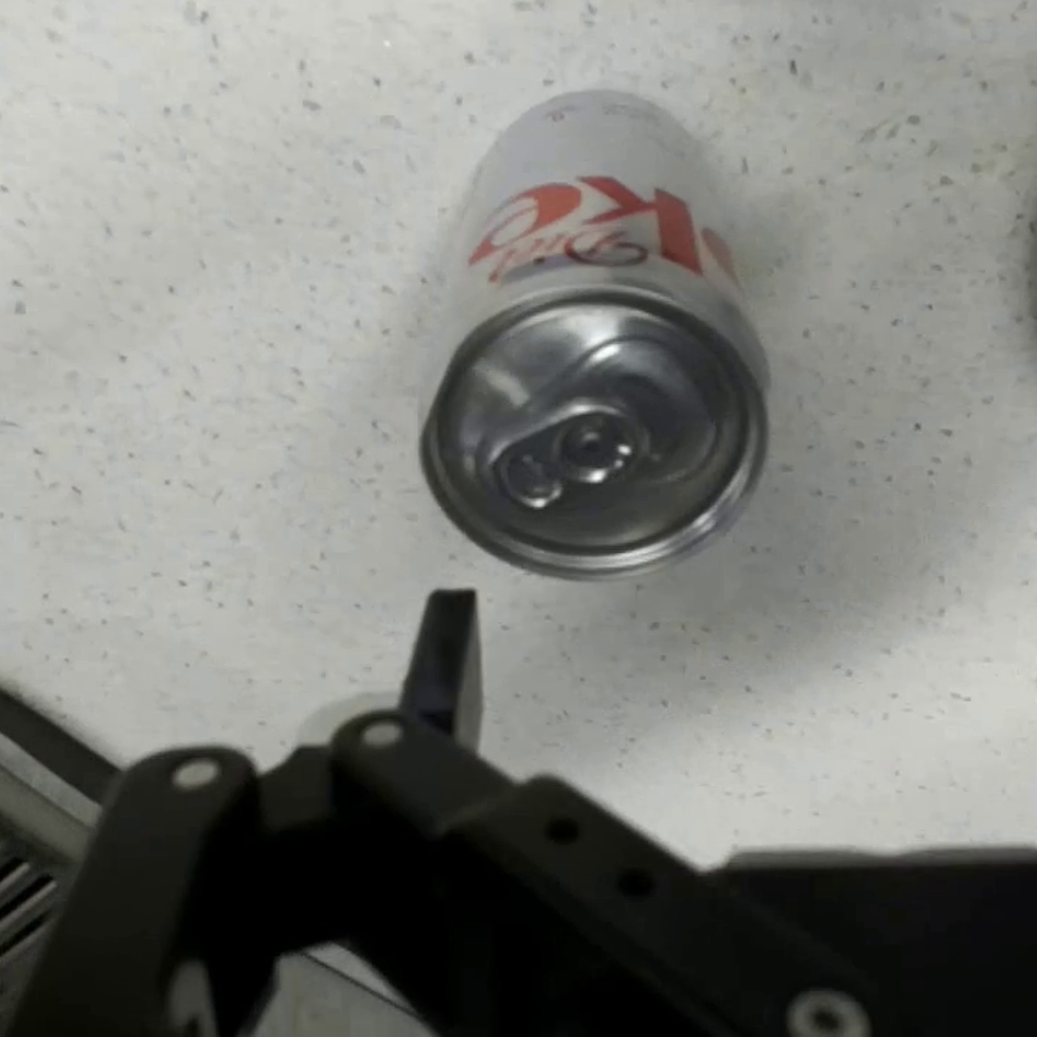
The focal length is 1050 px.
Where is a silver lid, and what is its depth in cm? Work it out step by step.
Position in the image: (596, 419)
Endpoints: (452, 366), (739, 504)
Span in the image = sqrt((739 - 452)**2 + (504 - 366)**2) = 318 px
Actual span ~ 5.1 cm
Distance = focal length * actual span / span in the image = 1050 * 5.1 / 318 = 16.8 cm
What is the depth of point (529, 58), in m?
0.228
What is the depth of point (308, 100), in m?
0.234
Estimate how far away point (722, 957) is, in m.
0.074
